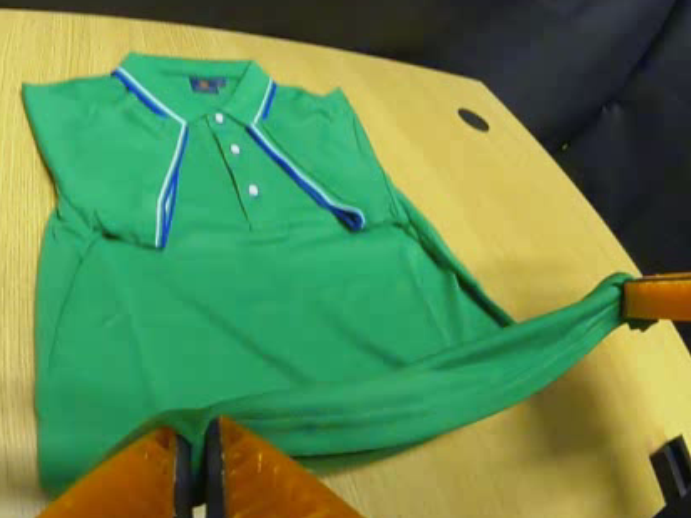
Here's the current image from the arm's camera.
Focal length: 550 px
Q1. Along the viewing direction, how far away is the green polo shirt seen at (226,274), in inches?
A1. The depth is 13.5 inches.

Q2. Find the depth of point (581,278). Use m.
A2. Around 0.565 metres.

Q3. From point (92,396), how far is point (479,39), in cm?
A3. It's about 77.5 centimetres.

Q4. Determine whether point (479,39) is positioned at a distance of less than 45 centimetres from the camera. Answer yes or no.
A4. no

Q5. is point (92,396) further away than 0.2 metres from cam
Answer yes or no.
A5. yes

